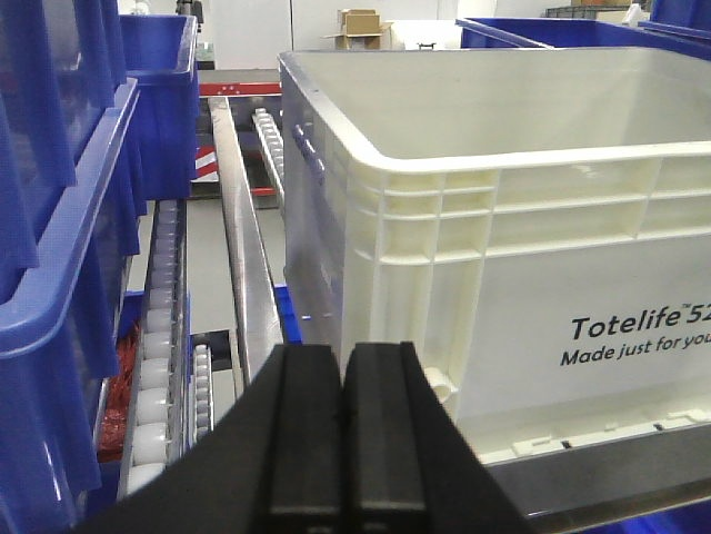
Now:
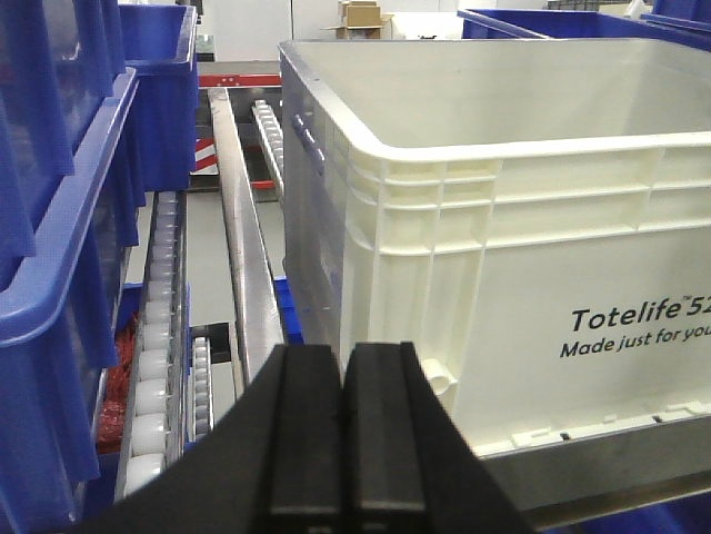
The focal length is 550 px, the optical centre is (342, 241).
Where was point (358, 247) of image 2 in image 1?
[358, 257]
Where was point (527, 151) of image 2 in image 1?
[525, 162]
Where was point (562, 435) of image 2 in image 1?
[563, 443]
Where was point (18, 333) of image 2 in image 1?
[21, 344]
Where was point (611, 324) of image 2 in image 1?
[611, 332]
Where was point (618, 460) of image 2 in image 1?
[619, 468]
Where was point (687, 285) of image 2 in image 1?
[686, 293]
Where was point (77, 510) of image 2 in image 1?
[78, 520]
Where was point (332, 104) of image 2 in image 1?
[332, 115]
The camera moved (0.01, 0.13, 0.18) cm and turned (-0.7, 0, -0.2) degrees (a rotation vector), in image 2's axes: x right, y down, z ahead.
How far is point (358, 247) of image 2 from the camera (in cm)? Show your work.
Same point in image 1: (358, 257)
Lens distortion: small
With the camera's turn undone = (358, 257) rotated by (0.7, 0, 0.2) degrees = (358, 250)
Disparity in y = 250 - 247 = 3 px, too small to triangulate
Estimated depth: about 27.5 cm
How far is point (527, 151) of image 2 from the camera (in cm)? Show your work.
Same point in image 1: (525, 162)
Lens distortion: small
With the camera's turn undone = (525, 162) rotated by (0.7, 0, 0.2) degrees = (526, 156)
Disparity in y = 156 - 151 = 5 px, too small to triangulate
Estimated depth: about 24.8 cm
